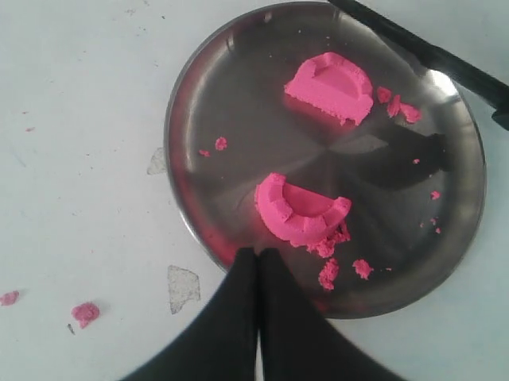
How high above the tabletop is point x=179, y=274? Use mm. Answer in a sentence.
Relative to the tabletop, the height of point x=179, y=274 is 0 mm.

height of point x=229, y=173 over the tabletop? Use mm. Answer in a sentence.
Measured up from the tabletop, point x=229, y=173 is at 0 mm.

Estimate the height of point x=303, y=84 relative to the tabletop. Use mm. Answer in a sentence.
Measured up from the tabletop, point x=303, y=84 is at 16 mm.

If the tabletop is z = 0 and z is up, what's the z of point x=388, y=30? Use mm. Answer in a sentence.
Measured up from the tabletop, point x=388, y=30 is at 23 mm.

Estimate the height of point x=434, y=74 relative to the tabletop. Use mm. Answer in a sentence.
Measured up from the tabletop, point x=434, y=74 is at 17 mm.

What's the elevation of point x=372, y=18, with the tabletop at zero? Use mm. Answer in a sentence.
Relative to the tabletop, the height of point x=372, y=18 is 24 mm.

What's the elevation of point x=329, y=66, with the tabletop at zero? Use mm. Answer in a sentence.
Point x=329, y=66 is 18 mm above the tabletop.

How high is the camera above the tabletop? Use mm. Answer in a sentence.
The lens's height over the tabletop is 288 mm.

